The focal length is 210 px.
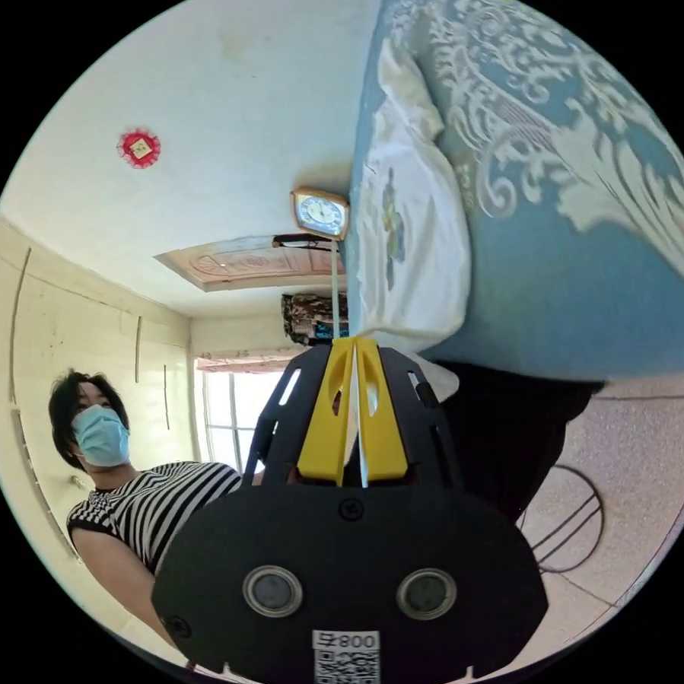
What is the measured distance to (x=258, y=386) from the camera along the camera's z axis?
3619 millimetres

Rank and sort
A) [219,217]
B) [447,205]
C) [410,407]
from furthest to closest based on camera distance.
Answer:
[219,217], [447,205], [410,407]

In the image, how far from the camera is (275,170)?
0.918 meters

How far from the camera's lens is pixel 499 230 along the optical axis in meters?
0.129

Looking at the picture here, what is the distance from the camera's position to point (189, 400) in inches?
128.45

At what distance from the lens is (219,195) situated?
103.8 cm

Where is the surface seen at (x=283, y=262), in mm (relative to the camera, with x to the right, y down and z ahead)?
(-626, -851, 2158)

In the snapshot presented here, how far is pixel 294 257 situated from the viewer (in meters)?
2.068

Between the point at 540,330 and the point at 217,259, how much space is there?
2.461 meters

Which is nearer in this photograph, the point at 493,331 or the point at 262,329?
the point at 493,331

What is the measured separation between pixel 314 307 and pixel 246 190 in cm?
170.1

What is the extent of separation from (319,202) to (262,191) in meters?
0.364

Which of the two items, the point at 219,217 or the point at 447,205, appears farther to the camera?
the point at 219,217

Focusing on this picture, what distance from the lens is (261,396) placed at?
11.809ft

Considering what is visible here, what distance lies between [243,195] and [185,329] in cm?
319.6

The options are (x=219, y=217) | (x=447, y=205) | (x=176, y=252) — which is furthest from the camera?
(x=176, y=252)

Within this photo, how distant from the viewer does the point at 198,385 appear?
3.422 m

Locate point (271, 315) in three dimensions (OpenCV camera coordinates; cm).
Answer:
(-121.6, -46.1, 357.0)

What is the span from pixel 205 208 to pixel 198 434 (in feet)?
12.429

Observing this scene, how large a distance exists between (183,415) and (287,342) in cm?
231.2

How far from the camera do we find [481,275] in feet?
0.532

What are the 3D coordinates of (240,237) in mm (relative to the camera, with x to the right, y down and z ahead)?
(-830, -850, 1517)

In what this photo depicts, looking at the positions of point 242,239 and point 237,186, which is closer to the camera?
point 237,186
